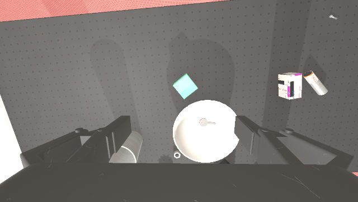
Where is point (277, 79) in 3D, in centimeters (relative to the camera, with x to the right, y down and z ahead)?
(26.8, -5.7, 39.8)

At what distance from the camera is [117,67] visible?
400mm

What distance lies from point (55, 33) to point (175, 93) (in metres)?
0.35

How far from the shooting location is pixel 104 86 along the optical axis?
41.3 cm

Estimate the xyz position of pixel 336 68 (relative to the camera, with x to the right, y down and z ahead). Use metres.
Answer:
(0.417, -0.085, 0.387)

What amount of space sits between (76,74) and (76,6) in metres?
0.89

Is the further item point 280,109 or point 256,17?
point 280,109

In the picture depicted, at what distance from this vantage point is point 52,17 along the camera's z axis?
1.227ft

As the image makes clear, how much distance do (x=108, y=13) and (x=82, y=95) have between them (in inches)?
9.30

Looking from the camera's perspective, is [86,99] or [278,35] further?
[86,99]

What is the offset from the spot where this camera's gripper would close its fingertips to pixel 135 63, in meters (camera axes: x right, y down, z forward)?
(-0.122, -0.122, 0.265)

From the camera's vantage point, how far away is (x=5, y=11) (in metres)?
0.99

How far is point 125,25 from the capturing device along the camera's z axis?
374 mm

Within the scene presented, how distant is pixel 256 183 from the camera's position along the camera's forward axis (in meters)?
0.04

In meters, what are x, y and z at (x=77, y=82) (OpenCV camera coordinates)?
(-0.287, -0.051, 0.413)

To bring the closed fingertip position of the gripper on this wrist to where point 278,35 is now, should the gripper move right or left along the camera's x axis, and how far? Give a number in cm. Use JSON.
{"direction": "right", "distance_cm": 25.0}

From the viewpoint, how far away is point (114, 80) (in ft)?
1.34

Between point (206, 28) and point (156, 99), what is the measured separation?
0.23 metres

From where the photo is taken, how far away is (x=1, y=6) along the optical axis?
0.99 meters

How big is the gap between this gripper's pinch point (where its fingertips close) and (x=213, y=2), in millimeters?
355

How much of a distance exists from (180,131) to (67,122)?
346 millimetres

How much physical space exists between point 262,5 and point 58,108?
62.1 centimetres

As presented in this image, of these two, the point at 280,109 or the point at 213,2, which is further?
the point at 280,109

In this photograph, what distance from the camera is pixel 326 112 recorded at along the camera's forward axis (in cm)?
41.6
